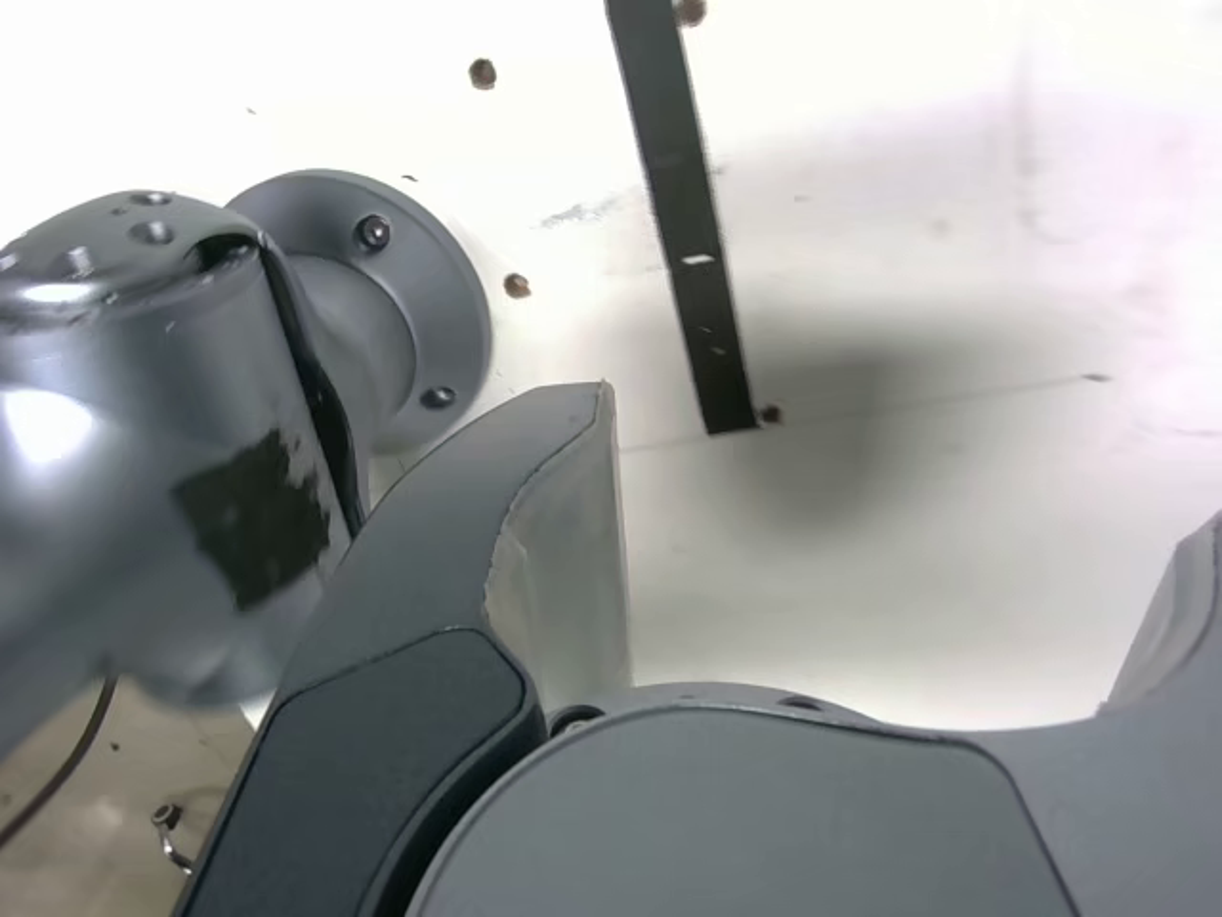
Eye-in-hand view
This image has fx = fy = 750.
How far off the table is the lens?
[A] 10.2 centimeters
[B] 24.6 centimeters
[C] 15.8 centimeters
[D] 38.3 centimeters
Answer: B
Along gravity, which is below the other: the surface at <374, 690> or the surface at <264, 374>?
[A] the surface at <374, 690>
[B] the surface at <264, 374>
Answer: B
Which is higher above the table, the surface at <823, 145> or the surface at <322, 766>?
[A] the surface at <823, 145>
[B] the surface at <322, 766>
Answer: B
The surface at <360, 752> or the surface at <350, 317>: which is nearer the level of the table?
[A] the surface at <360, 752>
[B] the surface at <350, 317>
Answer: B
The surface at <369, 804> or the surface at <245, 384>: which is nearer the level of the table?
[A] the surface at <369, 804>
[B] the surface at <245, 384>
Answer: B
